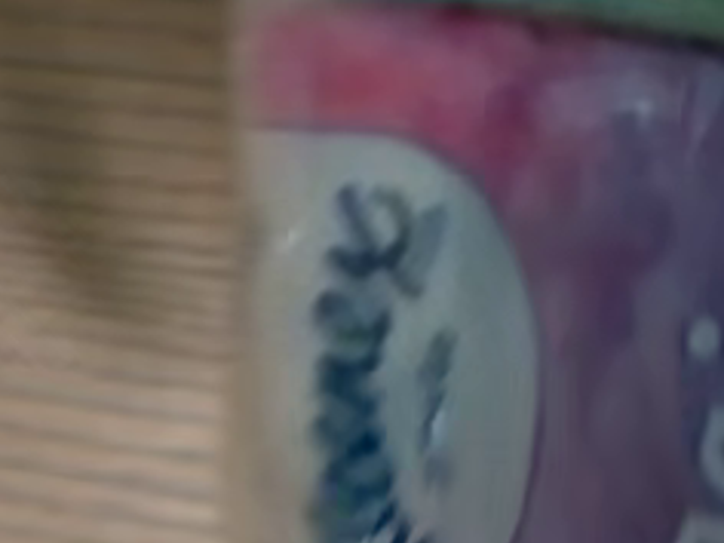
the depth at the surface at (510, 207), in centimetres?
6 centimetres
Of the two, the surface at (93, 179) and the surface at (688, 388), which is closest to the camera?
the surface at (688, 388)
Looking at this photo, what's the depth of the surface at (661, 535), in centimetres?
6 centimetres
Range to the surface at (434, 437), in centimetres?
6 centimetres
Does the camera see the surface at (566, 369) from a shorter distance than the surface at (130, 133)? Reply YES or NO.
YES
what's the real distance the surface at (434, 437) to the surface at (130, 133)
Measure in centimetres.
8 centimetres
